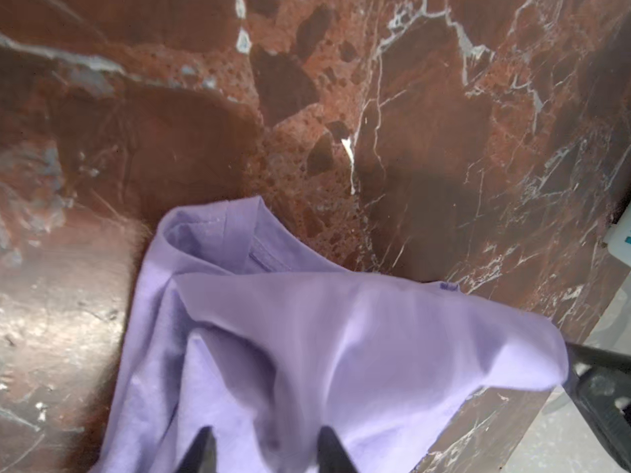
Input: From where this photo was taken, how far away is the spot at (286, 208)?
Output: 15.0 cm
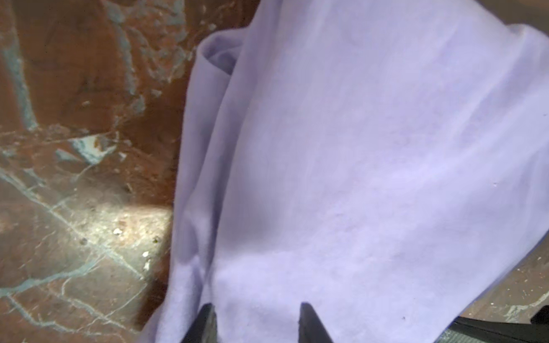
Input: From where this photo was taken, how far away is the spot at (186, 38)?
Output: 9.2 cm
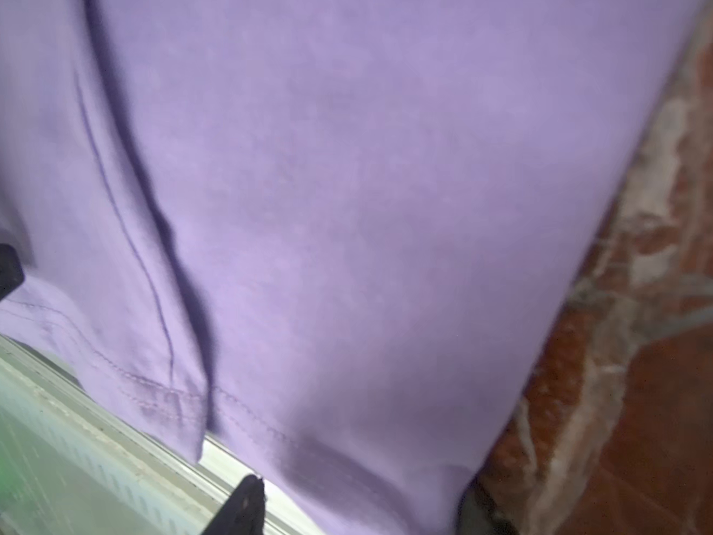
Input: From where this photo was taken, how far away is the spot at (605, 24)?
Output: 4.7 cm
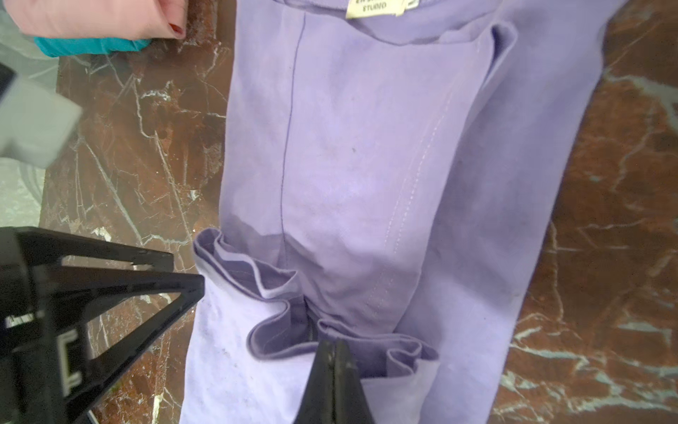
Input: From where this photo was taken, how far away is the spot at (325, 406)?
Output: 6.3 cm
